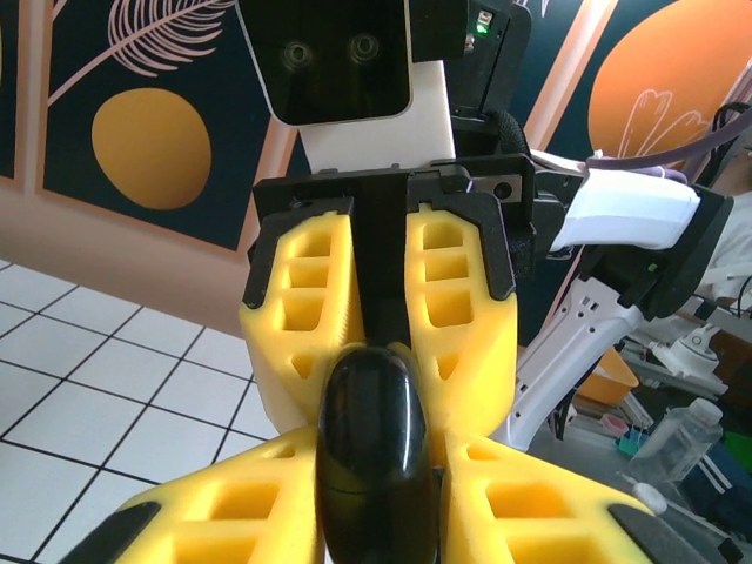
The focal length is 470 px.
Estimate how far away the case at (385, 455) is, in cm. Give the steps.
True size ≈ 1.9 cm
Opposite edges: (316, 460), (429, 452)
Size in pixels = sqrt((429 - 316)^2 + (460 - 452)^2) = 113 px
Distance = focal length * true size / size in pixels = 470 * 1.9 / 113 = 7.9 cm
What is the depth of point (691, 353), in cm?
123.5
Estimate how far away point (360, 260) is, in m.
0.155
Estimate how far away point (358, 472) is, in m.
0.072
